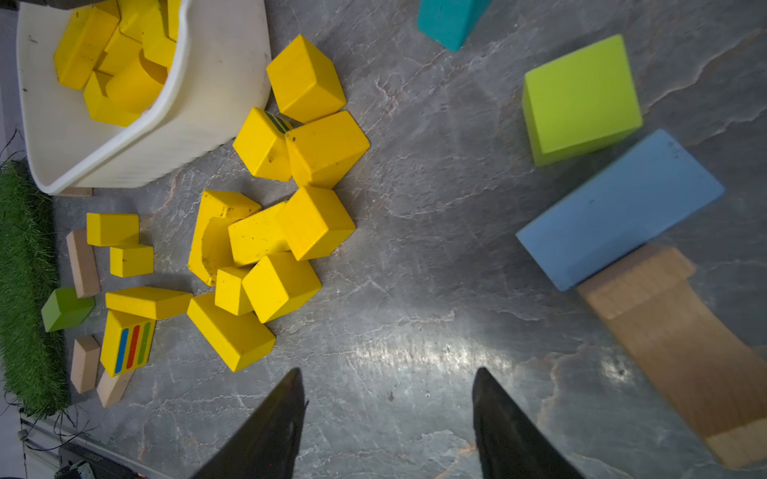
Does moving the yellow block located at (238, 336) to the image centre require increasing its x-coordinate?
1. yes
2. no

1

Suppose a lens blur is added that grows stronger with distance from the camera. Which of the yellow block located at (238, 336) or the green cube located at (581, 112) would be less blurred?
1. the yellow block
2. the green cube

2

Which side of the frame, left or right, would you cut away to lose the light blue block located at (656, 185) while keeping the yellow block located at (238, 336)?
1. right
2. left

1

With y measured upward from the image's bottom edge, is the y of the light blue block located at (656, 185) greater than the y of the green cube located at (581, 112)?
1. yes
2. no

2

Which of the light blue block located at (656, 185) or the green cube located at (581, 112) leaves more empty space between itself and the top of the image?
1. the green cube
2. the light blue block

2

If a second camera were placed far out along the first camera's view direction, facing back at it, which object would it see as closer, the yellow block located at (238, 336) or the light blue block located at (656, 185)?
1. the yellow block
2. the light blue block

1

